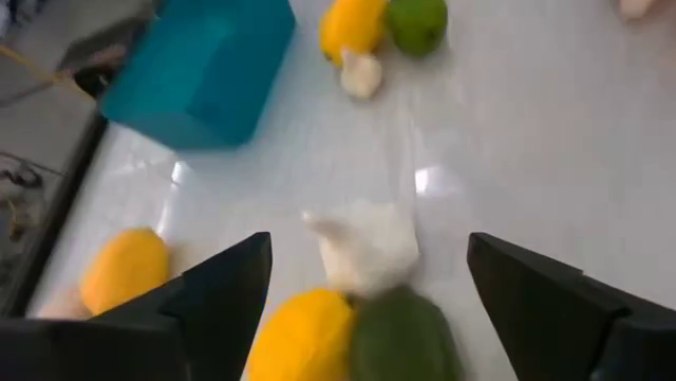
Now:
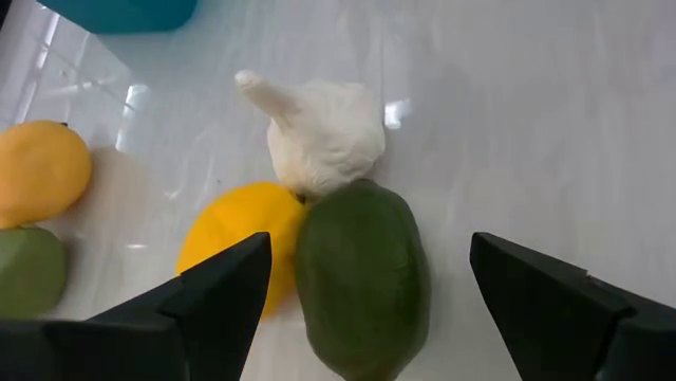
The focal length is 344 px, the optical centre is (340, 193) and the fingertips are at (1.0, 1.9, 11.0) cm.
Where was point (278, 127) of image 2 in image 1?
[330, 244]
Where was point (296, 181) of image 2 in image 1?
[345, 287]
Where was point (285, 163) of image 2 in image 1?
[336, 273]
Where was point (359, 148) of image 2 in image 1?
[397, 259]
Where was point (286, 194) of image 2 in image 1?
[337, 299]
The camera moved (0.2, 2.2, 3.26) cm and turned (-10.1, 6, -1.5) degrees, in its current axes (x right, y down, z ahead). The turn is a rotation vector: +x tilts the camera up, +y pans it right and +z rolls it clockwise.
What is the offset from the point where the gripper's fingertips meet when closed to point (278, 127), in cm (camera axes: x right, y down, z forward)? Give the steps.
Same point in image 1: (330, 244)
Lens distortion: small
Without the rotation = (330, 244) rotated by (10.1, -6, 1.5) degrees = (293, 182)
Parallax in y = 182 - 127 = 55 px
Pixels from centre = 182 - 193 = -11 px
Depth = (focal length * move down - pixels from centre * move ahead) / parallax = (344 * 2.2 - (-11) * 3.26) / 55 = (756.8 - (-35.86)) / 55 = 792.66 / 55 = 14.4 cm
Right of the camera = (x - centre x) * depth / focal length = (278 - 340) * 14.4 / 344 = -2.6 cm
Down from the camera = (y - centre y) * depth / focal length = (127 - 193) * 14.4 / 344 = -2.8 cm
Offset = (right, down, depth) - fingertips = (-2.6, -2.8, 14.4) - (1.0, 1.9, 11.0) = (-3.6, -4.7, 3.4) cm
Would the fingertips close on that exact spot? no
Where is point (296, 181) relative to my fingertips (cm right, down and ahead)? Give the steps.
Same point in image 1: (345, 287)
Lens distortion: small
Without the rotation = (345, 287) rotated by (10.1, -6, 1.5) degrees = (308, 224)
Parallax in y = 224 - 181 = 43 px
Pixels from centre = 224 - 193 = 31 px
Depth = (focal length * move down - pixels from centre * move ahead) / parallax = (344 * 2.2 - 31 * 3.26) / 43 = (756.8 - 101.06) / 43 = 655.74 / 43 = 15.2 cm
Right of the camera = (x - centre x) * depth / focal length = (296 - 340) * 15.2 / 344 = -1.9 cm
Down from the camera = (y - centre y) * depth / focal length = (181 - 193) * 15.2 / 344 = -0.5 cm
Offset = (right, down, depth) - fingertips = (-1.9, -0.5, 15.2) - (1.0, 1.9, 11.0) = (-2.9, -2.4, 4.2) cm
Would the fingertips close on that exact spot? no
